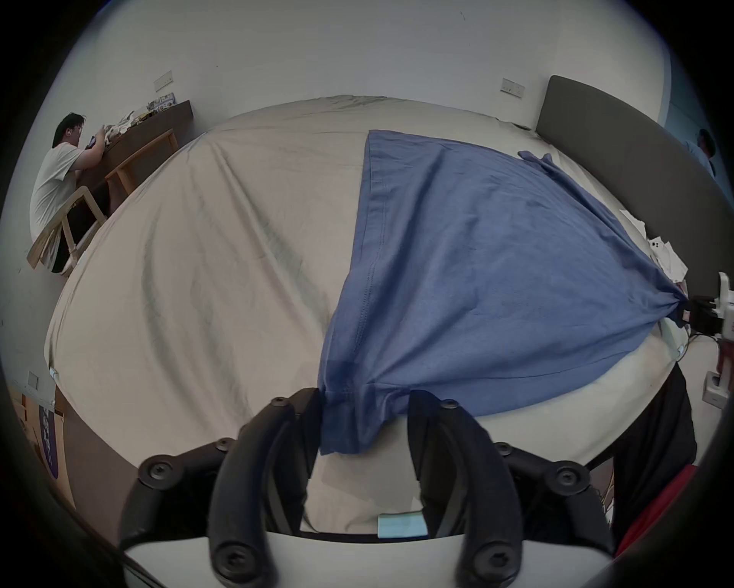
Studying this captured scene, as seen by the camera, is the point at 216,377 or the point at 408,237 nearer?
the point at 216,377

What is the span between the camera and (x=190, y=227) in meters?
0.218

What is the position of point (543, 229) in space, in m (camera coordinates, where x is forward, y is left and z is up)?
(0.230, -0.244, 0.092)

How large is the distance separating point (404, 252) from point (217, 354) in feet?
0.590

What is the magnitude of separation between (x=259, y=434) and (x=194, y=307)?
15.1 centimetres

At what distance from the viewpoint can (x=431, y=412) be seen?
0.089m

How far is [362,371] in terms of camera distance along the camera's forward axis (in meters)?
0.141

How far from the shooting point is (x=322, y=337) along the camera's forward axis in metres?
0.146

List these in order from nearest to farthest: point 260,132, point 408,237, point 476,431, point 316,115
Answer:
point 476,431
point 408,237
point 260,132
point 316,115

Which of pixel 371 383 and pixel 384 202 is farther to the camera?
pixel 384 202

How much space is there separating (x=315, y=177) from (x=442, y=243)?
7.90 inches

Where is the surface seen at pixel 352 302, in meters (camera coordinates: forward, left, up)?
(0.162, 0.011, -0.005)

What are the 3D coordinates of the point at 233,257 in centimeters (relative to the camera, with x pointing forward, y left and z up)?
(18.7, 13.1, 3.7)

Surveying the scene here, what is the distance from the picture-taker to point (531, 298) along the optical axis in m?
0.180

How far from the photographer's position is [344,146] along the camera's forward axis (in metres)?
0.351

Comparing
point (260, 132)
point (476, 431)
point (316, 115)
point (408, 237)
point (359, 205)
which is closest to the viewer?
point (476, 431)

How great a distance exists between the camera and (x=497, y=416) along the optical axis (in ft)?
0.426

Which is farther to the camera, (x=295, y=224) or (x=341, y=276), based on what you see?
(x=295, y=224)

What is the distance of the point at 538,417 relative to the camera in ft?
0.375

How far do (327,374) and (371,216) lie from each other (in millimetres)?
160

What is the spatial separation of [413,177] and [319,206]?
141 mm

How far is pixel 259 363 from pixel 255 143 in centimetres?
53.7

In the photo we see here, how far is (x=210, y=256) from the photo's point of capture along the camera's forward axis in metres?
0.188
